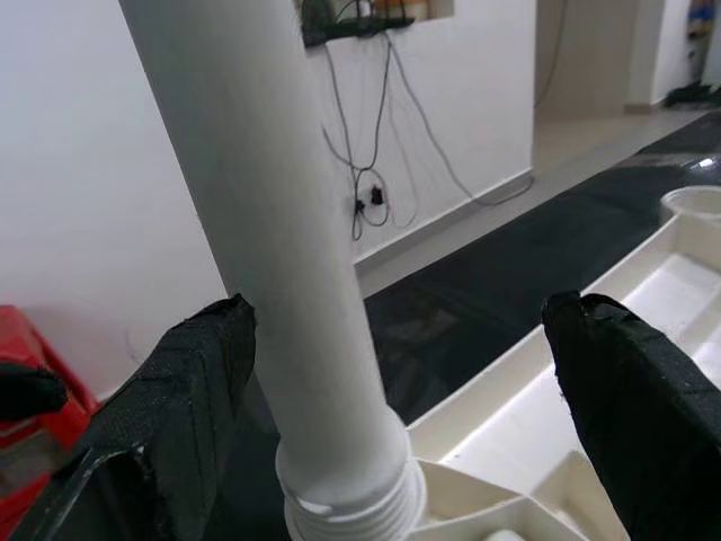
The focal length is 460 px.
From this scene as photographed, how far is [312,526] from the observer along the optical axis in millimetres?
165

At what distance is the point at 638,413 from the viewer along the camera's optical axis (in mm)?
70

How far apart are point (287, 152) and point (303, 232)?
0.019m

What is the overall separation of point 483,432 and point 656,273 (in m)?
0.213

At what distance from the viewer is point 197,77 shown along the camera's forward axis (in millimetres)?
94

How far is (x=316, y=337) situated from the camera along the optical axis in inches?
4.85

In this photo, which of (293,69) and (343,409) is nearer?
(293,69)

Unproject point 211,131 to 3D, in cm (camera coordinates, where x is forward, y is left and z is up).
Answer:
(9.9, 3.1, 2.8)

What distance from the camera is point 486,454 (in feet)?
0.793

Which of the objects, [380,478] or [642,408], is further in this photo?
[380,478]

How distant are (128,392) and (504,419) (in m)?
0.240

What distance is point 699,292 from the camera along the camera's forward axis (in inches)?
12.75

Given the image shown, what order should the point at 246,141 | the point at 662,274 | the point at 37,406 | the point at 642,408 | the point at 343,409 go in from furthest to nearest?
the point at 662,274 → the point at 37,406 → the point at 343,409 → the point at 246,141 → the point at 642,408

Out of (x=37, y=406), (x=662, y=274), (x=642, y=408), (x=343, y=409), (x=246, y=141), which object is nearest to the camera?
(x=642, y=408)

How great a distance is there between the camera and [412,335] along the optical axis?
1.066ft

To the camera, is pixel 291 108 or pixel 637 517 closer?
pixel 637 517

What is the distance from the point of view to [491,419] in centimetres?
26.2

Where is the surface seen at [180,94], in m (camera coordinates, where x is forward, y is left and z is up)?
(0.096, 0.037, 0.036)

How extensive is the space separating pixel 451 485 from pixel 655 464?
0.505ft

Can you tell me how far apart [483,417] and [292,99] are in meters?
0.220

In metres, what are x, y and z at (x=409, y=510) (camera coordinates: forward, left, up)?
(0.168, -0.020, -0.093)

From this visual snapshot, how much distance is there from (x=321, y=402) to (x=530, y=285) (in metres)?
0.269

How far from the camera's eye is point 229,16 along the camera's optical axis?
3.57 inches
